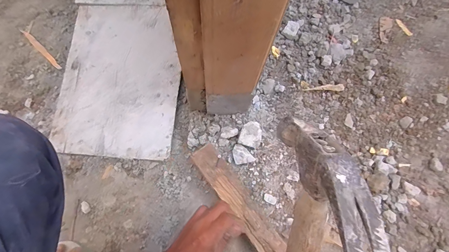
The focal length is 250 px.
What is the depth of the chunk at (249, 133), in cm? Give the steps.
Opposite edges: (255, 121), (247, 146)
True span ≈ 5.9 cm
Apparent span = √((255 − 247)² + (146 − 121)²) = 26 px
Depth = focal length × true span ÷ apparent span = 250 × 5.9 ÷ 26 = 56.7 cm
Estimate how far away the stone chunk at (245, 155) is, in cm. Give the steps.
Opposite edges: (233, 158), (255, 158)
True span ≈ 5.0 cm
Apparent span = 255 − 233 = 22 px
Depth = focal length × true span ÷ apparent span = 250 × 5.0 ÷ 22 = 56.8 cm
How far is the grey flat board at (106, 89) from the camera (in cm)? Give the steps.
Opposite edges: (114, 0), (114, 157)
True span ≈ 39.3 cm
Apparent span = 157 − 0 = 157 px
Depth = focal length × true span ÷ apparent span = 250 × 39.3 ÷ 157 = 62.6 cm
